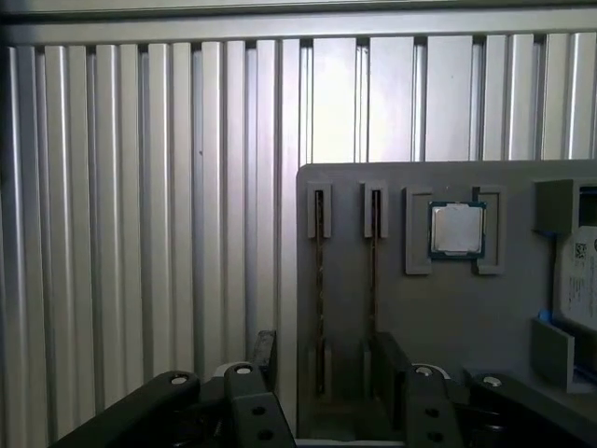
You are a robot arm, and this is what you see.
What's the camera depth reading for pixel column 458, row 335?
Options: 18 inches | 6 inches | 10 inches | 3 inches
10 inches
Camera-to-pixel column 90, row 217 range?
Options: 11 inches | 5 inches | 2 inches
11 inches
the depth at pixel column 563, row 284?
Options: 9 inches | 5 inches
9 inches
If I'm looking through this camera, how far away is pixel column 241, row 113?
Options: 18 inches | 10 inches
10 inches
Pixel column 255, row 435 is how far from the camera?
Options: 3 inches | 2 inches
3 inches
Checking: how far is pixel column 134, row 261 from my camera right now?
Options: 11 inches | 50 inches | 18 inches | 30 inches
11 inches
